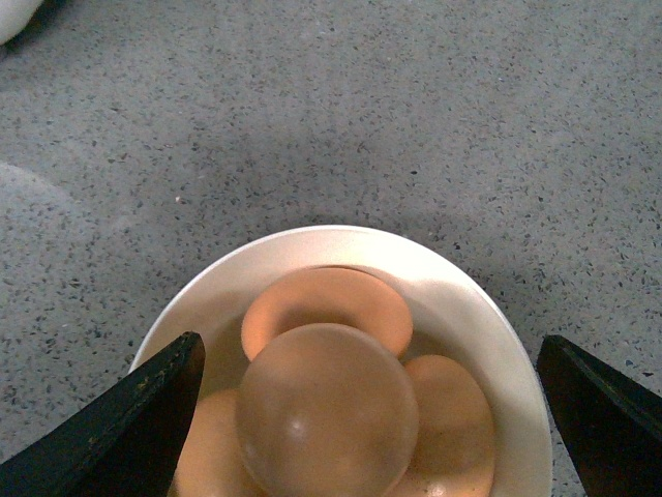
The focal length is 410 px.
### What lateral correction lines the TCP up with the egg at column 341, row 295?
0.5cm left

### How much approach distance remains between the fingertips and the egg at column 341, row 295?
about 2.6cm

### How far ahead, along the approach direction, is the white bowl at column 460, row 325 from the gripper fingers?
about 2.4cm

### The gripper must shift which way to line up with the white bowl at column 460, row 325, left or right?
right

